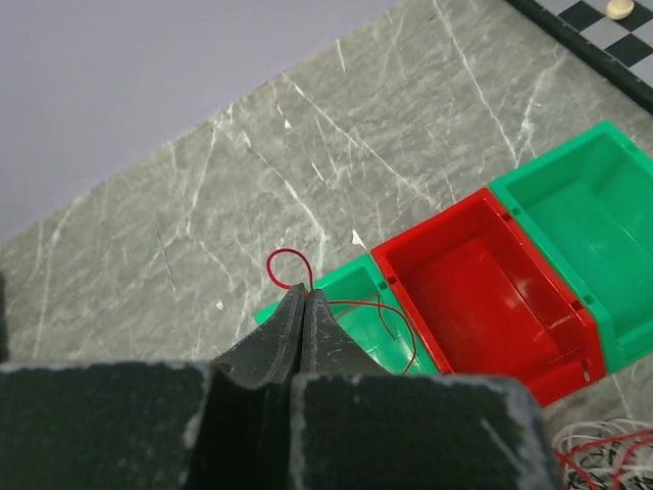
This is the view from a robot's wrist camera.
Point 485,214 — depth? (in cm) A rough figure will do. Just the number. 37
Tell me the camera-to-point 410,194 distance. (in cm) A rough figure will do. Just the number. 46
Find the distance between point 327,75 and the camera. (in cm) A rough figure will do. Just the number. 55
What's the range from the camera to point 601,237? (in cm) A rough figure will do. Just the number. 39
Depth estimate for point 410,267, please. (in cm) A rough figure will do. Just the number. 41
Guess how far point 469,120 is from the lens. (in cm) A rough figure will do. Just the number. 47
